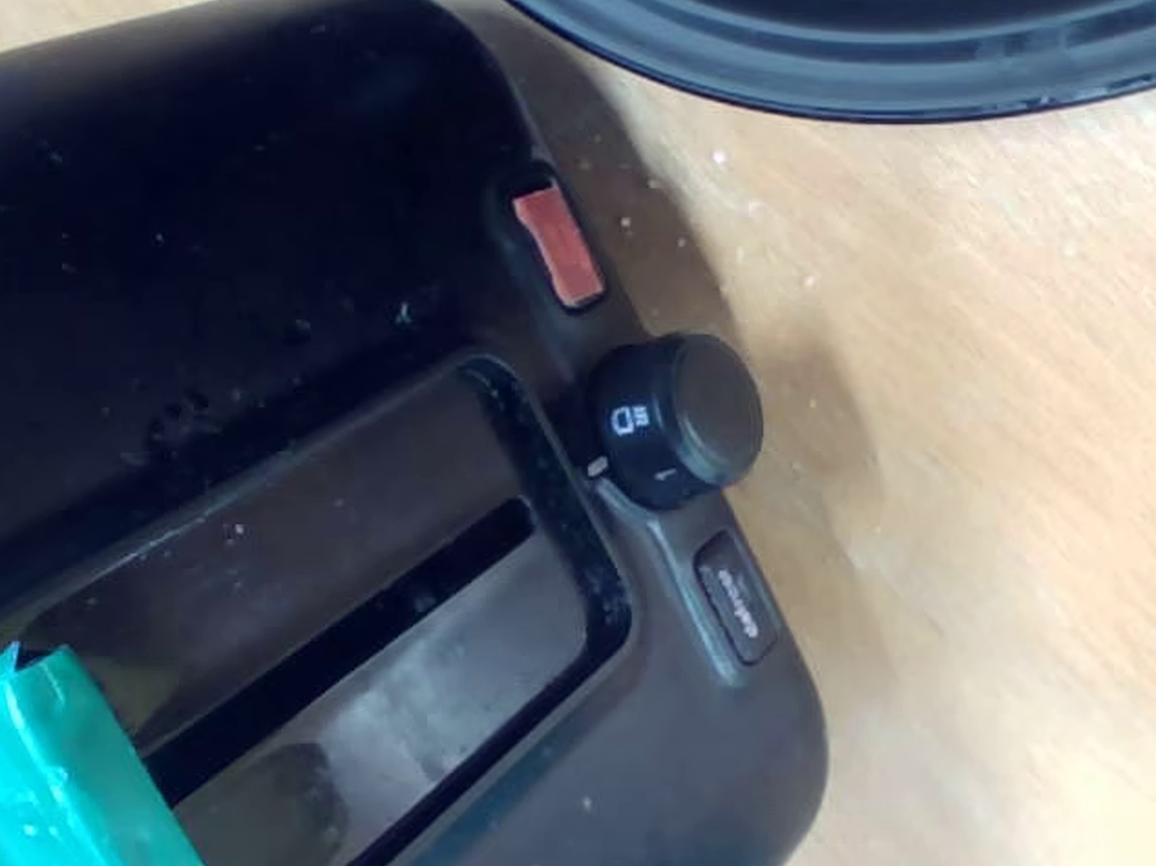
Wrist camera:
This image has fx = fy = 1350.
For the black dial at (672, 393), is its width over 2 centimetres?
yes
